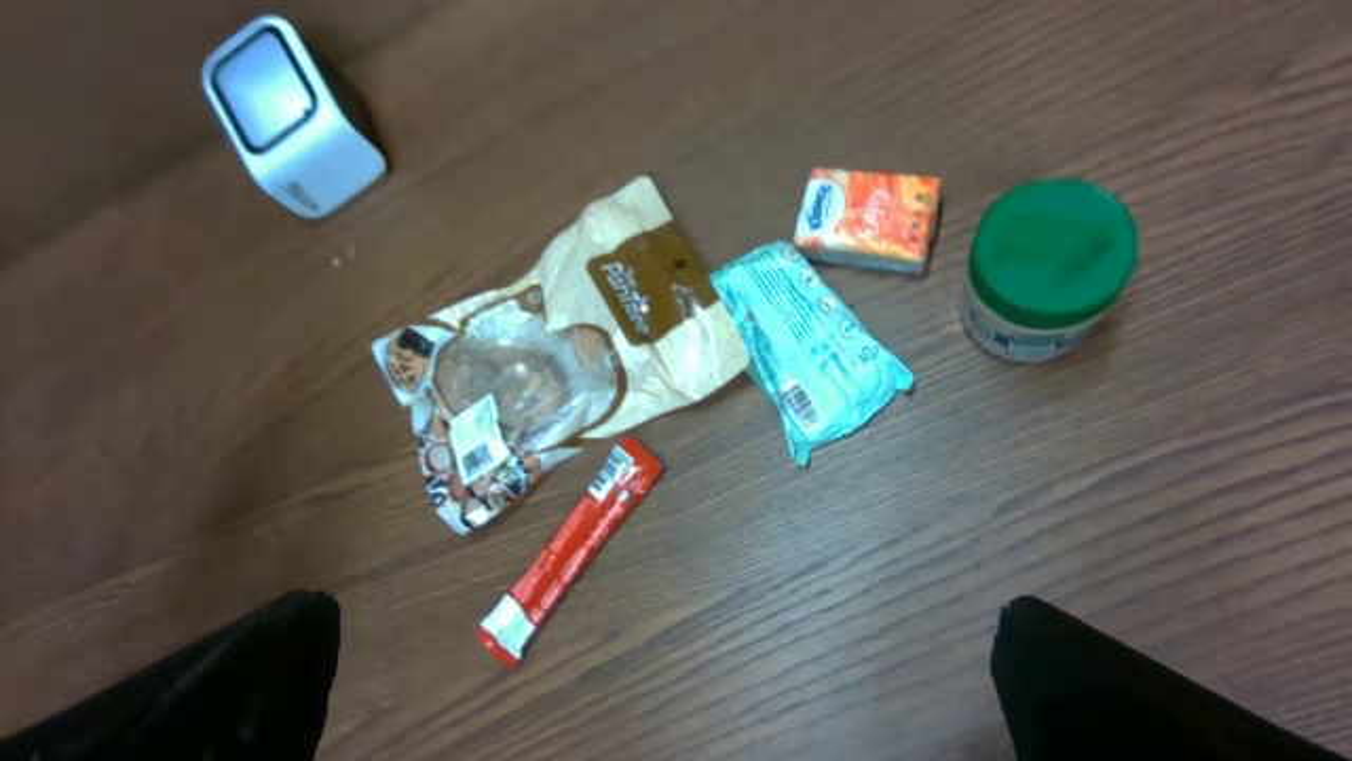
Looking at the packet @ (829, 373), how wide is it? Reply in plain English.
I'd estimate 65 millimeters.
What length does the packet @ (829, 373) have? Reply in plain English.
Around 118 millimeters long.
